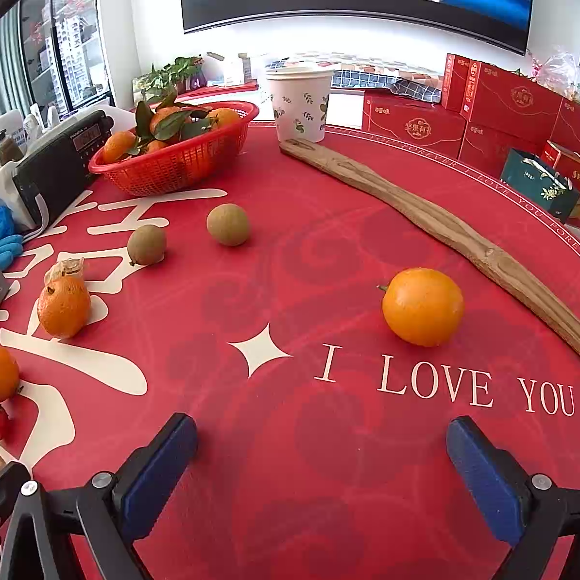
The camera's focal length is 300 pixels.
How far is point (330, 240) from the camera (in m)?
0.178
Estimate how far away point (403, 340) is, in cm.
13.7
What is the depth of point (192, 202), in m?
0.210
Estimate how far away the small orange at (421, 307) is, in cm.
12.7
